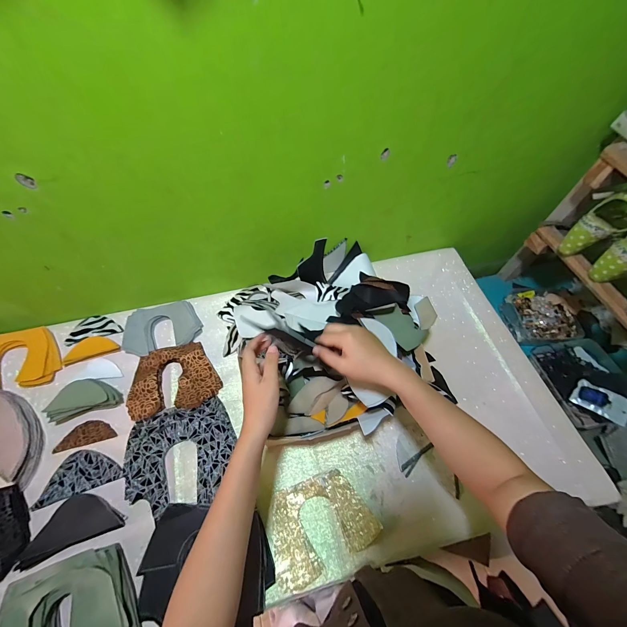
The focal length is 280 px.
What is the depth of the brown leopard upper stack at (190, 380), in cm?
59.2
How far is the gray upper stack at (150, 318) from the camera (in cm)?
64.9
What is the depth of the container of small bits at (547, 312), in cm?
80.2
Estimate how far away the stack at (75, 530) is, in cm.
46.9
